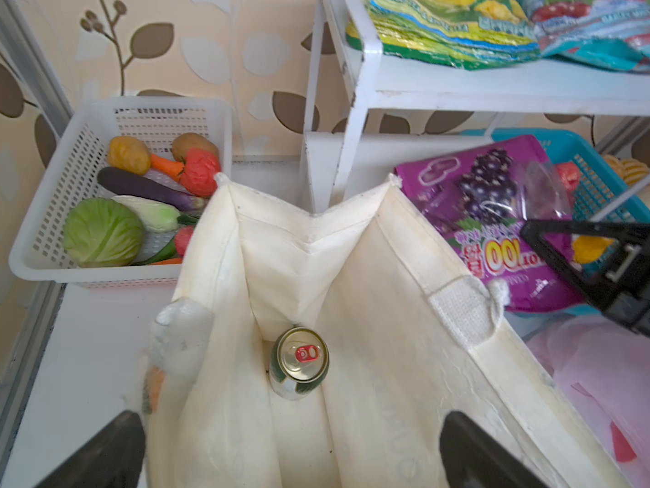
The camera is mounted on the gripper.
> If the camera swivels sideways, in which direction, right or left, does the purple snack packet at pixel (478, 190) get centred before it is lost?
right
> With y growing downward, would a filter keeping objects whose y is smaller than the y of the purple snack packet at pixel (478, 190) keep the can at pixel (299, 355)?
no
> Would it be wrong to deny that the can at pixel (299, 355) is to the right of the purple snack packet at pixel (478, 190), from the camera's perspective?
no
